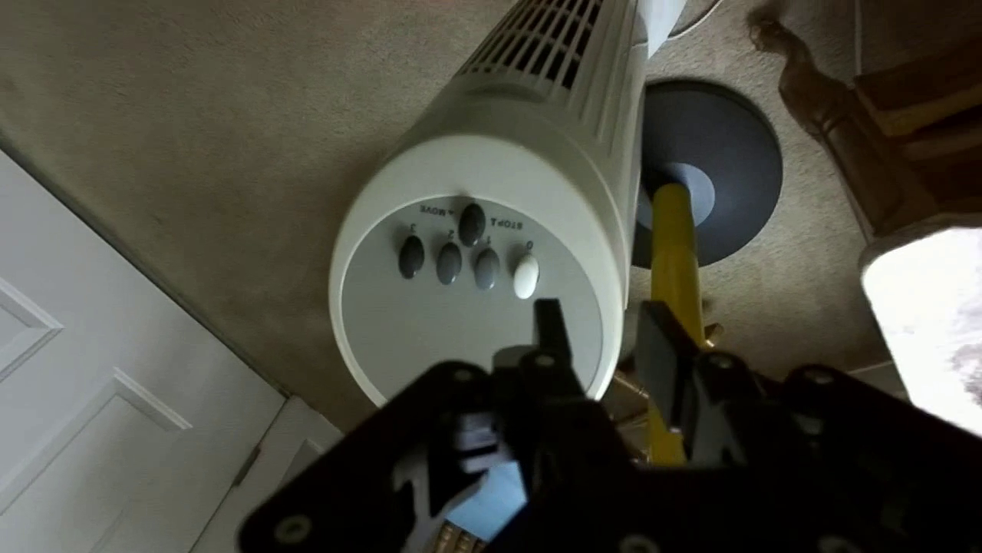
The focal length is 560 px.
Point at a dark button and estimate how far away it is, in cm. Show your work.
Location: (471, 223)
Edges: (469, 246), (475, 203)
Span in pixels = sqrt((475 - 469)^2 + (246 - 203)^2) = 43 px
True span: about 1.8 cm
Distance = focal length * true span / span in pixels = 560 * 1.8 / 43 = 23.4 cm
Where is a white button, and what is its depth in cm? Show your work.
Location: (525, 276)
Edges: (525, 255), (525, 299)
Span in pixels = 299 - 255 = 44 px
True span: about 1.9 cm
Distance = focal length * true span / span in pixels = 560 * 1.9 / 44 = 24.2 cm
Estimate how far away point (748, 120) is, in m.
0.858
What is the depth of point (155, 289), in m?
1.396
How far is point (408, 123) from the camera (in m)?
1.031
